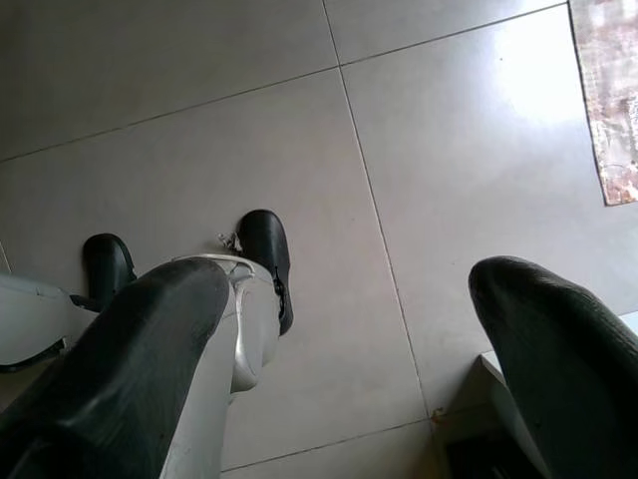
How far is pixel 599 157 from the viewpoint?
2.083 feet

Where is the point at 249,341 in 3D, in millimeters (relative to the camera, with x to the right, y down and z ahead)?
(-42, 63, 242)

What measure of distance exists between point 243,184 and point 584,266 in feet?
1.85

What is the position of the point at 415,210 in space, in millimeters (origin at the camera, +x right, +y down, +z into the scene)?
(151, -42, 639)

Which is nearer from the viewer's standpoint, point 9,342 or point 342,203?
point 9,342

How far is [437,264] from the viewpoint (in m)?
0.65

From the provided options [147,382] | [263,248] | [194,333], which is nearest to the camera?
[147,382]

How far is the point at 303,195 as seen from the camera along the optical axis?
63.2 centimetres

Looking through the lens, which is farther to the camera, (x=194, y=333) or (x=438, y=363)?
(x=438, y=363)

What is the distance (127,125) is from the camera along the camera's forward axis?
61.1 cm

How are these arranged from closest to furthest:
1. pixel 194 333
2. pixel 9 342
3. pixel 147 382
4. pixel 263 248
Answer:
pixel 147 382
pixel 194 333
pixel 9 342
pixel 263 248

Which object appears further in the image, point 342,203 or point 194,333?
point 342,203

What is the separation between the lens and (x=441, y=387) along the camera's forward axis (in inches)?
26.61

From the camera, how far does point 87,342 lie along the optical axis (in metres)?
0.06

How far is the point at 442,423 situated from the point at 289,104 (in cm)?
58.1

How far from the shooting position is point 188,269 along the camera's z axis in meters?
0.09

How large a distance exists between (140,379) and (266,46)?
2.050 feet

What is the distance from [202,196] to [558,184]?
22.10 inches

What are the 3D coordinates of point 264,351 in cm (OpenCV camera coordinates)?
(-4.3, 9.0, 31.6)

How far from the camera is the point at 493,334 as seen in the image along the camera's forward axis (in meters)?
0.10

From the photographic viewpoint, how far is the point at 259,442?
26.77 inches

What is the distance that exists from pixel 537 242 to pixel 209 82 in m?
0.57

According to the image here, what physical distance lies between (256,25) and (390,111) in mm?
237
